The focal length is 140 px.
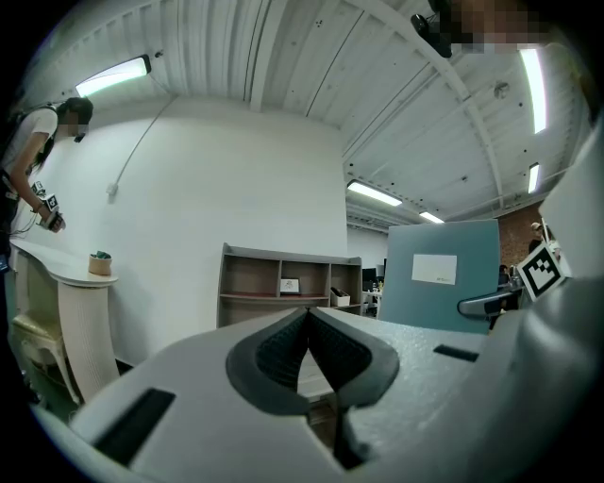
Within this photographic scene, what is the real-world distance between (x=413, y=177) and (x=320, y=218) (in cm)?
229.8

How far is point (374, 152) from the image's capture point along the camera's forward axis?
5.549ft

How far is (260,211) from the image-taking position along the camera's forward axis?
890 mm

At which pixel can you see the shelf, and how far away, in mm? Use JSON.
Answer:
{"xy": [279, 269], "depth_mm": 733}

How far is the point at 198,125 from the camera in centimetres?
83.0

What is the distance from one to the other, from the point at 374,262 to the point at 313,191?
4076 millimetres

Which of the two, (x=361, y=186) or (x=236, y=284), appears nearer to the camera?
(x=236, y=284)

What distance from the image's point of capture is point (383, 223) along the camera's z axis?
404.0 centimetres

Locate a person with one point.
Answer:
(38,141)

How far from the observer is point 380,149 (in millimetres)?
1627

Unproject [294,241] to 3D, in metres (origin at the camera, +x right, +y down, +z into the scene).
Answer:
(-0.056, 0.007, 0.936)

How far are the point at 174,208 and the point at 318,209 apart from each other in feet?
3.228

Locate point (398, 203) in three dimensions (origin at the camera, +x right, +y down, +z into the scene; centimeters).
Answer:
(165.9, -64.1, 217.0)

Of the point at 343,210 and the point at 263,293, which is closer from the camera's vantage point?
the point at 263,293

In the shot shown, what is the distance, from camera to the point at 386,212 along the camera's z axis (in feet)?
11.071

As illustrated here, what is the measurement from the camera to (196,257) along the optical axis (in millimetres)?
704

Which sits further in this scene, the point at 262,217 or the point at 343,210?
the point at 343,210

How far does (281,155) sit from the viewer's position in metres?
1.038

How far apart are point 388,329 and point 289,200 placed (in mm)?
985
